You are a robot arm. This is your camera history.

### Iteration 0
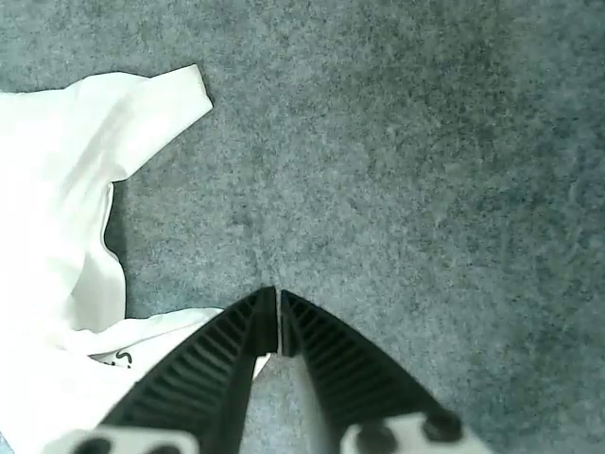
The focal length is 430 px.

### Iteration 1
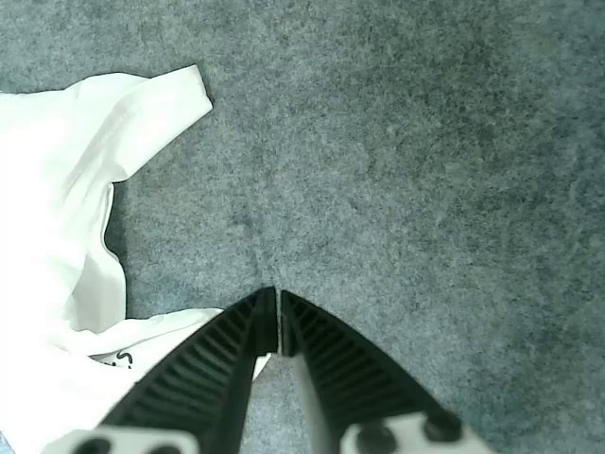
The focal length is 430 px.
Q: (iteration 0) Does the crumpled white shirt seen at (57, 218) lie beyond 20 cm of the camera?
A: yes
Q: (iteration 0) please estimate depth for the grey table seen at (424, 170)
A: 23.8 cm
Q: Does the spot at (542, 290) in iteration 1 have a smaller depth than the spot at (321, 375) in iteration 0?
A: no
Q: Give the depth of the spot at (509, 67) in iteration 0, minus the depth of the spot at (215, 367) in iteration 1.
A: 13.2 cm
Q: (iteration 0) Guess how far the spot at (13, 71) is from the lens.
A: 25.9 cm
